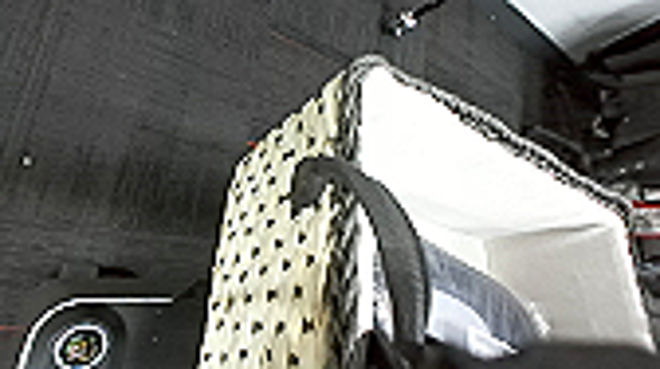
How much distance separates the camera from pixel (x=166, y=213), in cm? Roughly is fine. Approximately 75 cm.
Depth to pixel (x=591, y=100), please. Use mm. Approximately 2094 mm.
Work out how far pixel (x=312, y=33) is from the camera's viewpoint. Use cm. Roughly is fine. Approximately 103 cm.
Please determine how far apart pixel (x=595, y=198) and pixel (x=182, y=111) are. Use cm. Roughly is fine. Approximately 76 cm.
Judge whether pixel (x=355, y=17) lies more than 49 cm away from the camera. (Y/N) Y.
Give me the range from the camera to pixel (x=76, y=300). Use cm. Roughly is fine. Approximately 47 cm.
